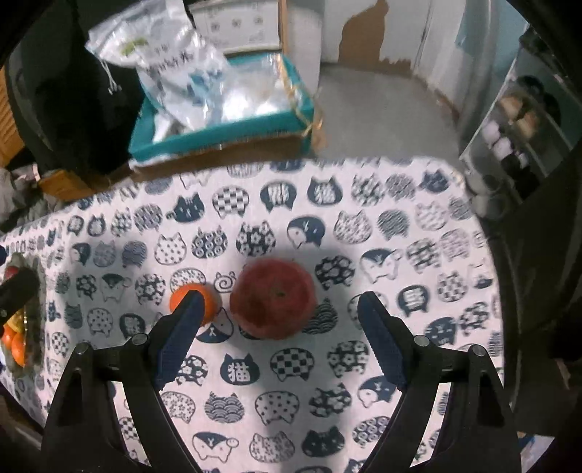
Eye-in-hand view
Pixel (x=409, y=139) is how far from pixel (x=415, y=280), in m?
Approximately 0.889 metres.
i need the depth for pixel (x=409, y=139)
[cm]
Estimated at 82.2 centimetres.
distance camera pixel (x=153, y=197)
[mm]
Somewhere near 241 millimetres.
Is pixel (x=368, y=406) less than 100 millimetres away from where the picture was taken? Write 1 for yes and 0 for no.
0
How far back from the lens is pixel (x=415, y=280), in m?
Looks like 0.204 metres.
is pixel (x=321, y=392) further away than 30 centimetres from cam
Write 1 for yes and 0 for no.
0
